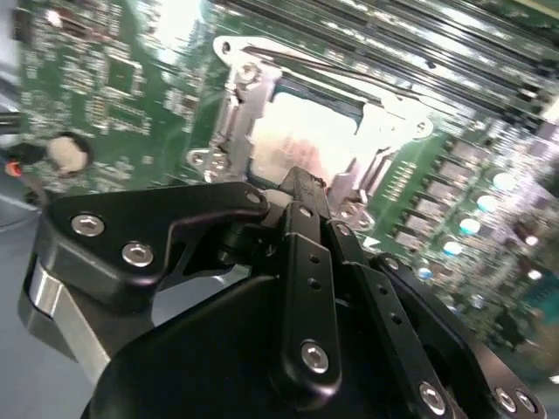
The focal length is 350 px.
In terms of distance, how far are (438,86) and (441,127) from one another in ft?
0.062

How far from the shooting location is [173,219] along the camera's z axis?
3.35 inches

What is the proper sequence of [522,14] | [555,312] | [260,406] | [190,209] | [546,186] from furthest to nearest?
[555,312]
[546,186]
[522,14]
[190,209]
[260,406]

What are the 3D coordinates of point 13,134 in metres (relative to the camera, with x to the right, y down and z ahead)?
(-0.156, -0.043, 0.202)

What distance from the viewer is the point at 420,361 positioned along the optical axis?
0.241ft

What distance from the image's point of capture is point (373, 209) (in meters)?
0.182

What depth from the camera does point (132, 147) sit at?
0.599ft

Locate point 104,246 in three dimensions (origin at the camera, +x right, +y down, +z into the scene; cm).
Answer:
(-3.5, 0.8, 6.9)

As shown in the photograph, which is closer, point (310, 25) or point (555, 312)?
point (310, 25)

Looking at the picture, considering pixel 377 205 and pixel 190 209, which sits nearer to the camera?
pixel 190 209

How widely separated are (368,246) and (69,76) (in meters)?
0.178

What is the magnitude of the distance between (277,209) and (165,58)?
95 mm

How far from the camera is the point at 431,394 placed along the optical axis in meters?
0.066

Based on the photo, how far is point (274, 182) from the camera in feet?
0.568

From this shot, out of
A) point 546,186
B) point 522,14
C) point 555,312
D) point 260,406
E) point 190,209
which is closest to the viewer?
point 260,406

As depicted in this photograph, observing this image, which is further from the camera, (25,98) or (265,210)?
(25,98)

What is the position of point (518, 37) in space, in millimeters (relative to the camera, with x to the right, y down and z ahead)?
(96, -68, 136)

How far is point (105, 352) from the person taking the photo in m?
0.061

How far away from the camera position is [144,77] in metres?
0.164

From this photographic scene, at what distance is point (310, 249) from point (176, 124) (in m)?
0.112

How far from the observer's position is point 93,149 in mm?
186

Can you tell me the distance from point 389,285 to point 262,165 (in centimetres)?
9.2

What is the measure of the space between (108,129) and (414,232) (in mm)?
169
